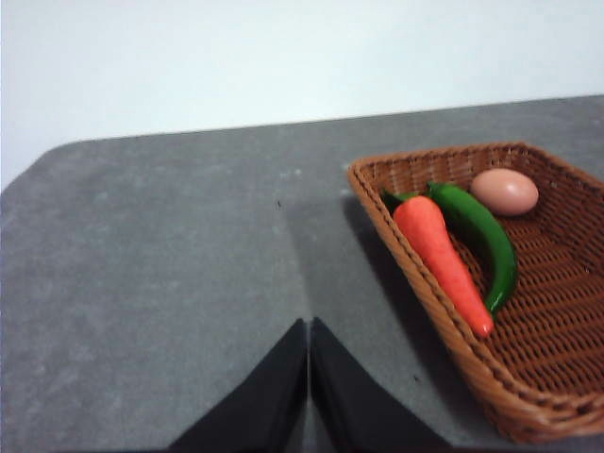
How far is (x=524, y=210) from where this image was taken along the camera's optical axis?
39.4 cm

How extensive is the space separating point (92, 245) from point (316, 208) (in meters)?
0.23

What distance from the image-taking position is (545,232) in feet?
1.26

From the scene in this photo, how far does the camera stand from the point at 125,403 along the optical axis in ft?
0.90

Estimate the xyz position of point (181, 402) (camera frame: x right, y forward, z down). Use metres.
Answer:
(-0.080, 0.272, 0.111)

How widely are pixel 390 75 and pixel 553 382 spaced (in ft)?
1.94

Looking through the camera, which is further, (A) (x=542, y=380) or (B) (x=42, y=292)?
(B) (x=42, y=292)

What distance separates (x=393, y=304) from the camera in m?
0.34

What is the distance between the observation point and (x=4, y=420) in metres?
0.27

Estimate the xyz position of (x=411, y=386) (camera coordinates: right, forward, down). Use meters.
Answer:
(0.064, 0.272, 0.101)

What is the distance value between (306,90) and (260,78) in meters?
0.08

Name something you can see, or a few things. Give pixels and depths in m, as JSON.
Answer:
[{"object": "carrot", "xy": [439, 257], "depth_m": 0.316}, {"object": "egg", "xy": [504, 191], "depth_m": 0.393}, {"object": "green pepper", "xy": [483, 238], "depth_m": 0.345}, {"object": "basket", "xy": [415, 283], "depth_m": 0.261}]

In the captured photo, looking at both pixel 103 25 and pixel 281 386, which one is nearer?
pixel 281 386

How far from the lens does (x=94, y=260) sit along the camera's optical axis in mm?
415

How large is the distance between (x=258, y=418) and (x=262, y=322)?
0.854 feet

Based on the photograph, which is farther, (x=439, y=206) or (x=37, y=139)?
(x=37, y=139)

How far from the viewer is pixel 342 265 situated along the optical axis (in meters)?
0.39

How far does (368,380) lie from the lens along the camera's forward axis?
86 millimetres
